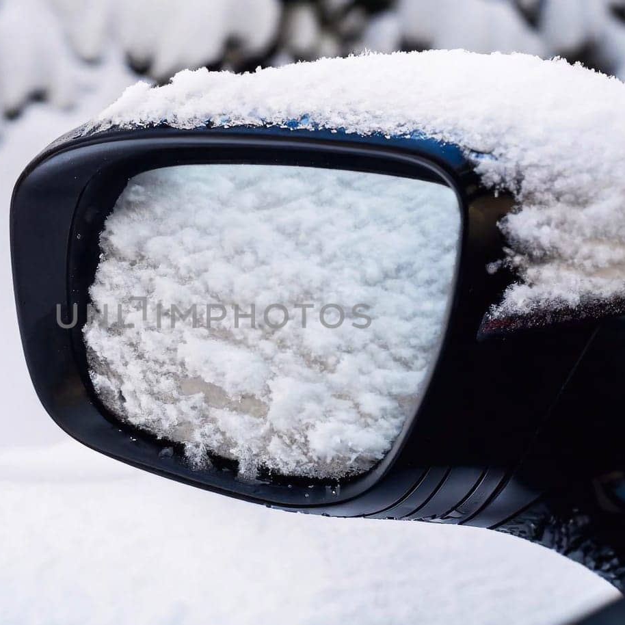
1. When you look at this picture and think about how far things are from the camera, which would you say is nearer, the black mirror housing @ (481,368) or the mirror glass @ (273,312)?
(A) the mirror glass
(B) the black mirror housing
B
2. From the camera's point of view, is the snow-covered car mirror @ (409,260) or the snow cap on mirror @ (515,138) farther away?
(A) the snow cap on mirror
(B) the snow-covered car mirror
B
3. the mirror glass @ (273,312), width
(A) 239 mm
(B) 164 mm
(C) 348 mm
B
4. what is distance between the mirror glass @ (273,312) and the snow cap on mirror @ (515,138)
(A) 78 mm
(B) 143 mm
B
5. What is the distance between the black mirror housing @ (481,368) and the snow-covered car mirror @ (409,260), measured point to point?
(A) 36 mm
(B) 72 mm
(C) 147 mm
B
